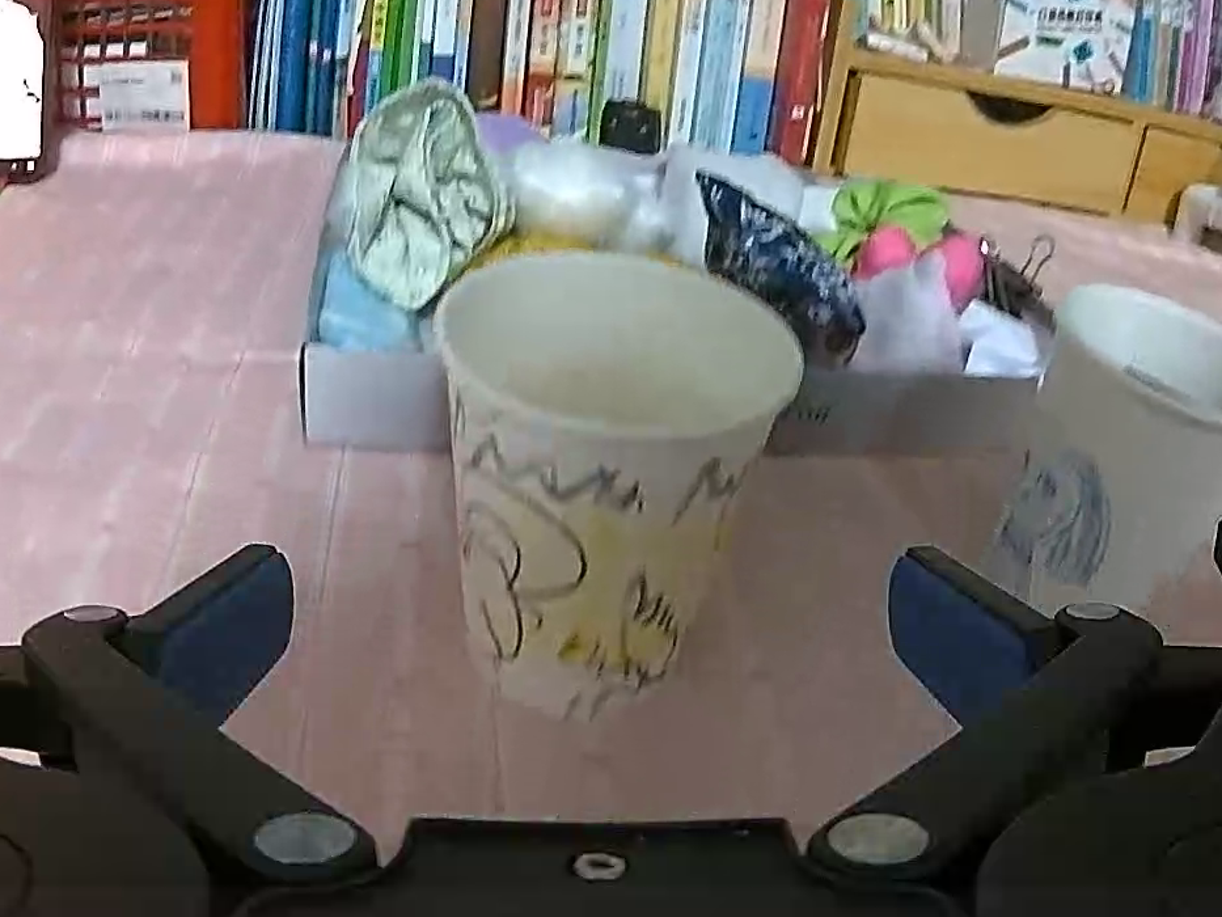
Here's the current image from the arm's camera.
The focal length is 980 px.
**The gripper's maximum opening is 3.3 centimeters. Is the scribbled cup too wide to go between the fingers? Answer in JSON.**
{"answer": true}

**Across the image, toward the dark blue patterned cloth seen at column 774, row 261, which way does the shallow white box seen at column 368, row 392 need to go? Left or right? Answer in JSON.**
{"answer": "right"}

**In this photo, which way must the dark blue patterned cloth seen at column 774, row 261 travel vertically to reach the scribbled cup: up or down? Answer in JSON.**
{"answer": "down"}

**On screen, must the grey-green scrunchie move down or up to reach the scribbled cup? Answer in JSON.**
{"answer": "down"}

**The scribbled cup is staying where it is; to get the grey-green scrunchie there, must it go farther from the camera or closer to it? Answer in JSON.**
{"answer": "closer"}

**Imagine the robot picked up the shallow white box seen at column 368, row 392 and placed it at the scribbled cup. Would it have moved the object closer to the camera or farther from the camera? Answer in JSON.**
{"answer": "closer"}

